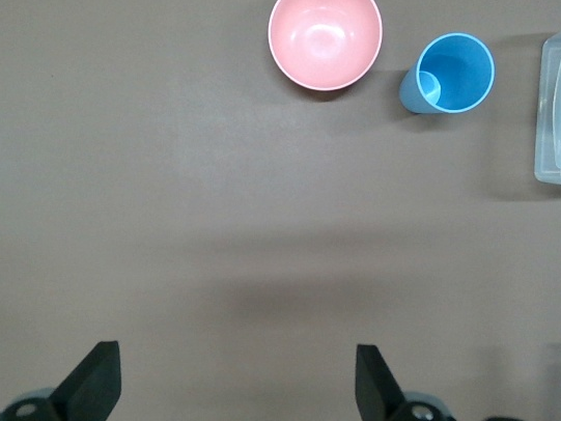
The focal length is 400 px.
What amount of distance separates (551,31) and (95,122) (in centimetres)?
61.5

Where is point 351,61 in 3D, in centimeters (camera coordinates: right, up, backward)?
(8.8, 18.8, -50.5)

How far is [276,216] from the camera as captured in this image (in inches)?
21.62

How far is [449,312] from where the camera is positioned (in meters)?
0.565

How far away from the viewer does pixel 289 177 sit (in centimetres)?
54.4

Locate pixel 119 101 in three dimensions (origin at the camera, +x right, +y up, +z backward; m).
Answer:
(-0.217, 0.148, -0.531)

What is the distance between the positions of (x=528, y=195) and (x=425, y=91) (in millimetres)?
200

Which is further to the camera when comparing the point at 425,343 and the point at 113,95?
the point at 425,343

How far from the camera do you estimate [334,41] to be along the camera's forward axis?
1.686ft

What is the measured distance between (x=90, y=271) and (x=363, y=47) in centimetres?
47.1

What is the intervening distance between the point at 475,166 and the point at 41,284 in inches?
24.52

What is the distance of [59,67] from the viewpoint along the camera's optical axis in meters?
0.526

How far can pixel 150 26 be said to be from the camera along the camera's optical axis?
0.522 m

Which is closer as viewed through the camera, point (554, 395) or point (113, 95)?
point (113, 95)

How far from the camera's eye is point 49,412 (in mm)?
106

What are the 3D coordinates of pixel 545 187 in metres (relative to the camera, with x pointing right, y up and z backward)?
(0.359, 0.032, -0.549)

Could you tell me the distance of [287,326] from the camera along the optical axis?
1.853 ft

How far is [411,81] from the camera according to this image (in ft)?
1.518

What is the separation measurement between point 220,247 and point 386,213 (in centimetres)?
23.1

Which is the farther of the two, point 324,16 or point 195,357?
point 195,357

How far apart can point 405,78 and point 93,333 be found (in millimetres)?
546
